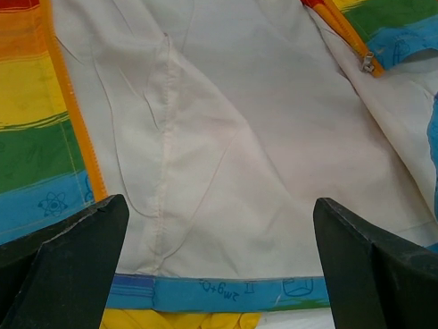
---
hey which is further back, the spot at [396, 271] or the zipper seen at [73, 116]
The zipper seen at [73, 116]
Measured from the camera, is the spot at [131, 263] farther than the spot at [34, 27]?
No
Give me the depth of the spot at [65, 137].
26.5cm
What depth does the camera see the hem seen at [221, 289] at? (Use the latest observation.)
24.3cm
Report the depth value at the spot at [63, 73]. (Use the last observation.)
28.7cm
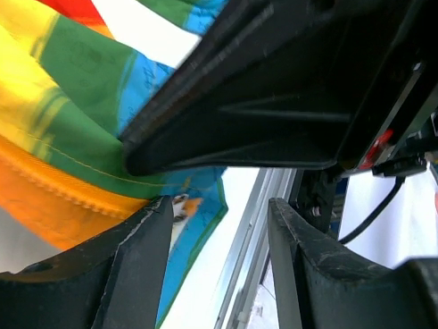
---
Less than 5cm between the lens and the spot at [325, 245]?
No
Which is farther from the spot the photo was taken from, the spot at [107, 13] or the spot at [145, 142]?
The spot at [107, 13]
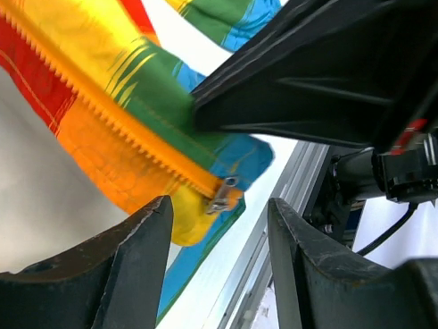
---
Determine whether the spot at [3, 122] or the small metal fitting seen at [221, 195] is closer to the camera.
The small metal fitting seen at [221, 195]
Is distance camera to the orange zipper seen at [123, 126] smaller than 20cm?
Yes
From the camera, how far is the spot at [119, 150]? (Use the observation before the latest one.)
12.2cm
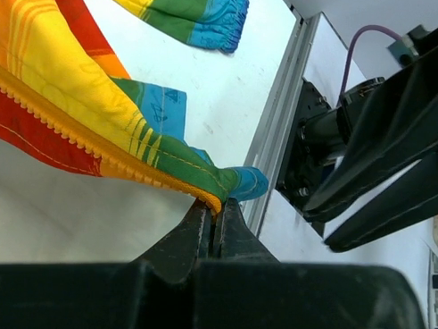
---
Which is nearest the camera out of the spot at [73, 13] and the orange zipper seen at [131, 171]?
The orange zipper seen at [131, 171]
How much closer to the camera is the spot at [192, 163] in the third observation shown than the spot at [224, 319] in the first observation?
8.6cm
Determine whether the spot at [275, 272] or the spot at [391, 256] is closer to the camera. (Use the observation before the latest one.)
The spot at [275, 272]
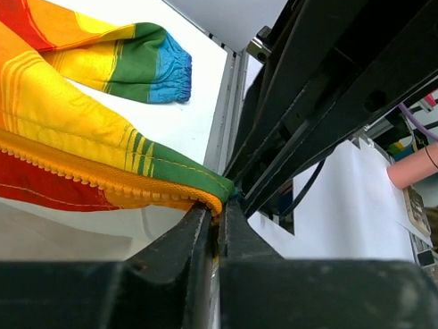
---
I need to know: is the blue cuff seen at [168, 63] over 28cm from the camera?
Yes
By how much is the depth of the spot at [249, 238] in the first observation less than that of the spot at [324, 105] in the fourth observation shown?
27.6cm
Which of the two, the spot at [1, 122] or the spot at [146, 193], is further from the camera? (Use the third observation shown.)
The spot at [1, 122]
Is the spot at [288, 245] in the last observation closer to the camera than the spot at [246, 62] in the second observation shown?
No
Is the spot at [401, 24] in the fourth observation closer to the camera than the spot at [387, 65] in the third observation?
No
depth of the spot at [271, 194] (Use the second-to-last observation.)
39.7cm
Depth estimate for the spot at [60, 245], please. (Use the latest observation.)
28.3cm
